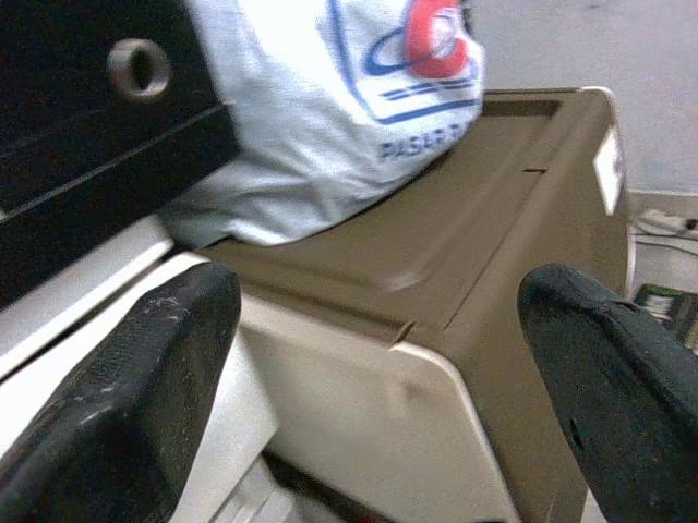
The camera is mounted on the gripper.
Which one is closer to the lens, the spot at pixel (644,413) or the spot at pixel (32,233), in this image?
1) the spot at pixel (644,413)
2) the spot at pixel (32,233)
1
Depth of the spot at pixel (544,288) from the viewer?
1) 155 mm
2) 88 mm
2
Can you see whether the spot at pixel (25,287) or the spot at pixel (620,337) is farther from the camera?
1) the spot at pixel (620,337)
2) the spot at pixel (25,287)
2
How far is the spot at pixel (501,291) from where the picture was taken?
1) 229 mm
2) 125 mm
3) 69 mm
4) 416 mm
1
